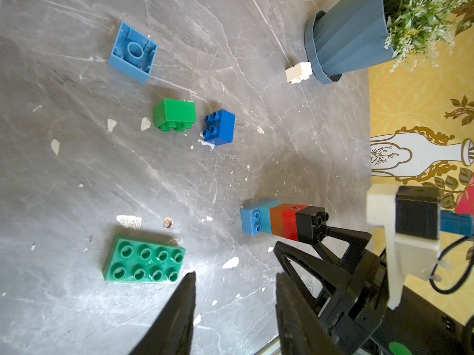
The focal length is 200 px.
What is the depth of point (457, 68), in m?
0.534
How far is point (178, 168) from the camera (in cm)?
22.0
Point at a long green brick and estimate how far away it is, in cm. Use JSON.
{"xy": [144, 261], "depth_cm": 17.6}
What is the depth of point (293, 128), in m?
0.361
